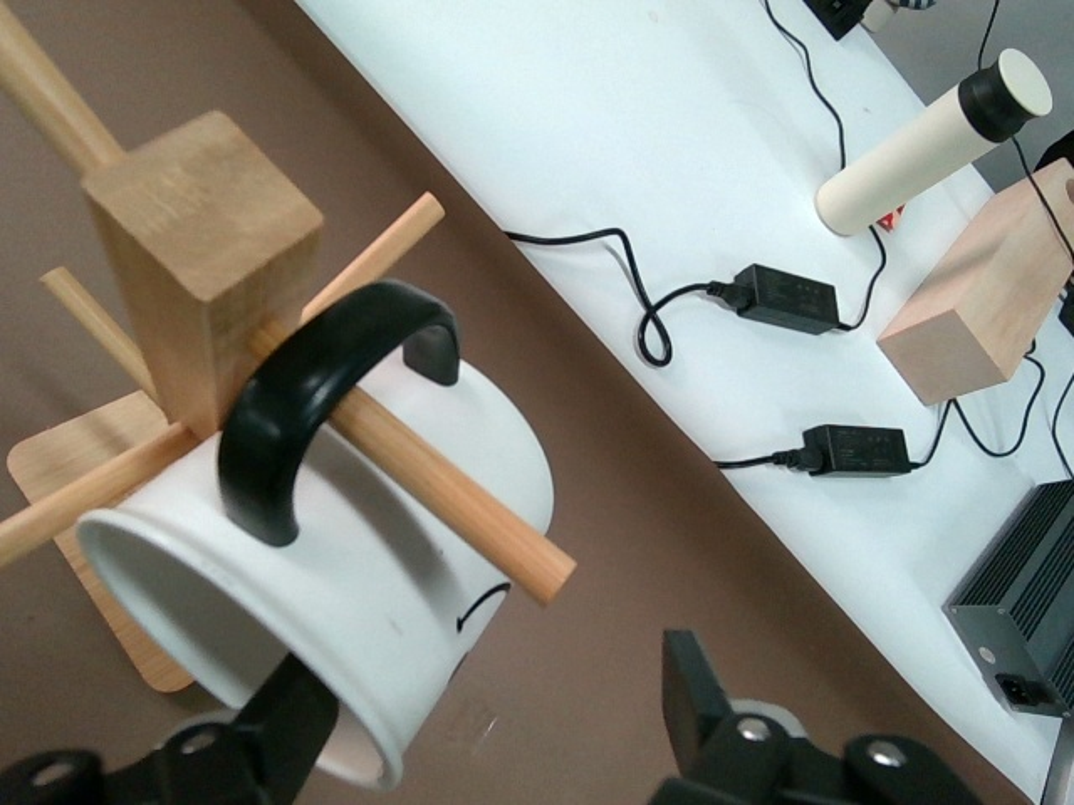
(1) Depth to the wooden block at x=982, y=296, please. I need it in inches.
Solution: Its depth is about 25.7 in.
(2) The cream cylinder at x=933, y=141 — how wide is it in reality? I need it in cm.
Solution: I'd estimate 6.3 cm.
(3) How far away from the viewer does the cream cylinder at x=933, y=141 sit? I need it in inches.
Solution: Roughly 24.0 in.
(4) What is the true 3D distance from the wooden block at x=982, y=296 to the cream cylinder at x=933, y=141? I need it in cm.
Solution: Approximately 16.3 cm.
